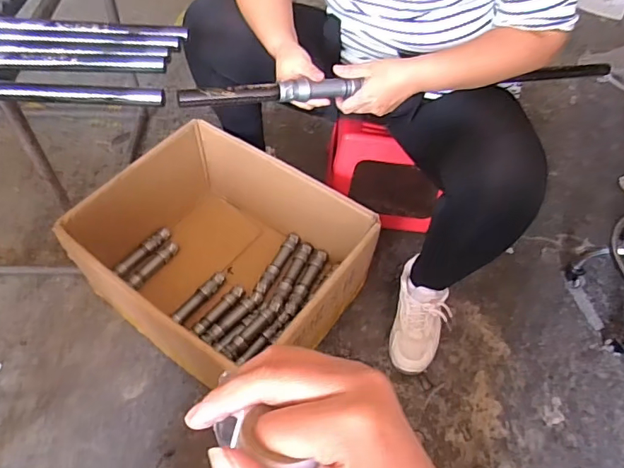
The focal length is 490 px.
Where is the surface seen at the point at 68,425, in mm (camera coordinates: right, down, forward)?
(-424, 334, 857)

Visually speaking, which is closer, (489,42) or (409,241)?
(489,42)

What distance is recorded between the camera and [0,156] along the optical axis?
48.27 inches

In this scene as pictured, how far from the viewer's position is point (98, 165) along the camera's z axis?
1.227 meters

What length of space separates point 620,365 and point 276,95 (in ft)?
2.792

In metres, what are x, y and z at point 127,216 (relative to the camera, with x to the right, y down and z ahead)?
(-0.365, -0.034, 0.971)

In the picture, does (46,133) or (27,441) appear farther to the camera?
(46,133)

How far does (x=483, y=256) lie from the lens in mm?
768

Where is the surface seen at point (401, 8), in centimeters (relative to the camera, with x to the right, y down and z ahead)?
(13.0, -32.9, 71.6)

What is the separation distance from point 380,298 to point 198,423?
81.5cm

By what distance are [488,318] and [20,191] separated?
1.109 metres

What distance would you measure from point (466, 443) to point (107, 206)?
78.5 cm

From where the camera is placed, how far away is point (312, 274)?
40.71 inches

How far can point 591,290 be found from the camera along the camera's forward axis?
1051 mm

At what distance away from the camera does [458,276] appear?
0.811m

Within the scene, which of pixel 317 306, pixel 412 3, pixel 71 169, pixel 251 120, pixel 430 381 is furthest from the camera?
pixel 71 169

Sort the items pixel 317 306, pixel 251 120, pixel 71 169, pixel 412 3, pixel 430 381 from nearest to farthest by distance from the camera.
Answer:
pixel 412 3, pixel 317 306, pixel 430 381, pixel 251 120, pixel 71 169

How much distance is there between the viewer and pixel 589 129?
1336 mm

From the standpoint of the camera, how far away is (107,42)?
0.670m

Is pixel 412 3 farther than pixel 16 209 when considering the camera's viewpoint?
No

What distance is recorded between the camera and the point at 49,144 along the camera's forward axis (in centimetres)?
129.7

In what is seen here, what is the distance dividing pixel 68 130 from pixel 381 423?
53.69 inches

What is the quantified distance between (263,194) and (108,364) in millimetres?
472
